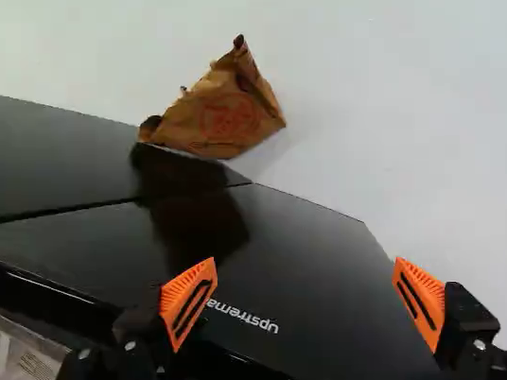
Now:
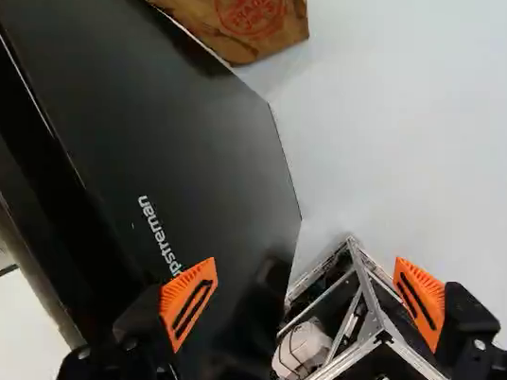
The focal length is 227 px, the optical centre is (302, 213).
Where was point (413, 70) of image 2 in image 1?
[384, 135]
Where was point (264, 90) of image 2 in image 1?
[254, 173]
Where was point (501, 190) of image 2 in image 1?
[498, 227]
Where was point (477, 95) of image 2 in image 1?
[449, 146]
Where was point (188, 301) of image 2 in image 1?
on the gripper
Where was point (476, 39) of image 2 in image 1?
[436, 98]
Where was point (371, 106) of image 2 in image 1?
[351, 171]
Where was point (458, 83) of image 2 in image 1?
[428, 139]
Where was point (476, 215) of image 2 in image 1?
[478, 255]
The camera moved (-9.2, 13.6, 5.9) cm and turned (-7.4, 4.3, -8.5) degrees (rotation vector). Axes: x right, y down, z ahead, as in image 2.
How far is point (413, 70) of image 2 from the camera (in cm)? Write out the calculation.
In image 1: (384, 135)
Lens distortion: small
Without the rotation = (384, 135) rotated by (7.4, -4.3, 8.5) degrees = (382, 116)
Disparity in y = 116 - 70 = 46 px
Pixels from centre = 116 - 213 = -97 px
Depth = (focal length · move down - pixels from centre · move ahead) / disparity = (227 · 13.6 - (-97) · 5.9) / 46 = (3087.2 - (-572.3)) / 46 = 3659.5 / 46 = 79.6 cm
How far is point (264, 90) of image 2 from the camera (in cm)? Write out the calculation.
In image 1: (254, 173)
Lens distortion: small
Without the rotation = (254, 173) rotated by (7.4, -4.3, 8.5) degrees = (243, 133)
Disparity in y = 133 - 90 = 43 px
Pixels from centre = 133 - 213 = -80 px
Depth = (focal length · move down - pixels from centre · move ahead) / disparity = (227 · 13.6 - (-80) · 5.9) / 43 = (3087.2 - (-472)) / 43 = 3559.2 / 43 = 82.8 cm
